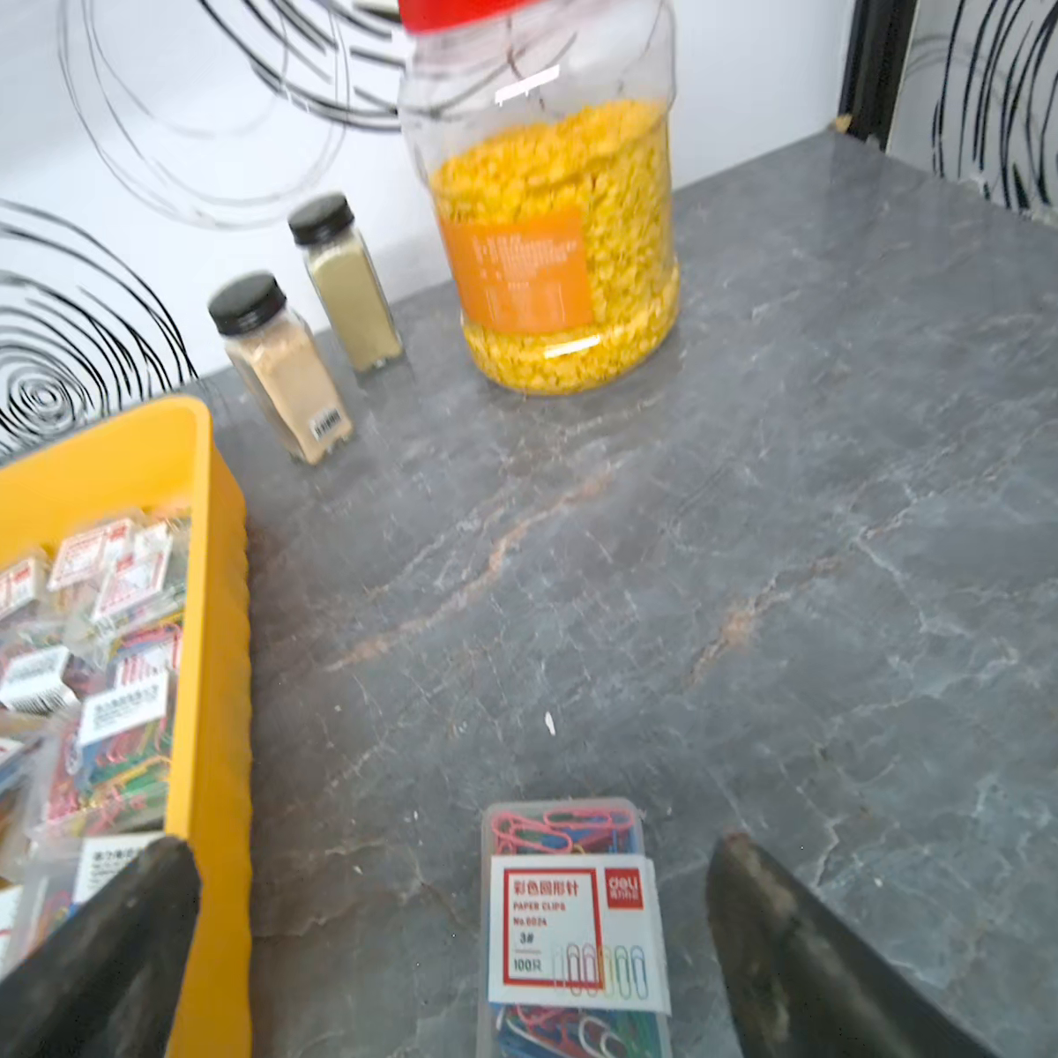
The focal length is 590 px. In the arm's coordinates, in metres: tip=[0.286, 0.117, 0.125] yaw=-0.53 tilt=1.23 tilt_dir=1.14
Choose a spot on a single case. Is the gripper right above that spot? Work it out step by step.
Single case: pixel (575, 925)
Going straight down, the gripper lands at: (553, 976)
Offset right in the image: about 0.008 m
Offset up in the image: about 0.012 m
Image right, in the arm's axes = (cos(yaw), sin(yaw)) = (cos(-0.53), sin(-0.53)) = (0.863, -0.506)
Image up, in the arm's axes = (-sin(yaw), cos(yaw)) = (0.506, 0.863)
Move = offset right * image right + offset up * image up = 0.008 * (0.863, -0.506) + 0.012 * (0.506, 0.863) = (0.013, 0.006) m
Goal = tip + move = (0.286, 0.117) + (0.013, 0.006) = (0.299, 0.123) m
Length of the move = sqrt(0.013^2 + 0.006^2) = 0.014 m
Lined up (within 0.02 m)? 0.014 < 0.02, so yes
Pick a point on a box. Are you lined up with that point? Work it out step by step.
Box: pixel (224, 641)
Going straight down, the gripper lands at: (553, 976)
Offset right in the image: about -0.131 m
Offset up in the image: about 0.117 m
Image right, in the arm's axes = (cos(yaw), sin(yaw)) = (cos(-0.53), sin(-0.53)) = (0.863, -0.506)
Image up, in the arm's axes = (-sin(yaw), cos(yaw)) = (0.506, 0.863)
Move = offset right * image right + offset up * image up = -0.131 * (0.863, -0.506) + 0.117 * (0.506, 0.863) = (-0.054, 0.167) m
Goal = tip + move = (0.286, 0.117) + (-0.054, 0.167) = (0.232, 0.284) m
Length of the move = sqrt((-0.054)^2 + 0.167^2) = 0.176 m
Lined up (within 0.02 m)? 0.176 >= 0.02, so no
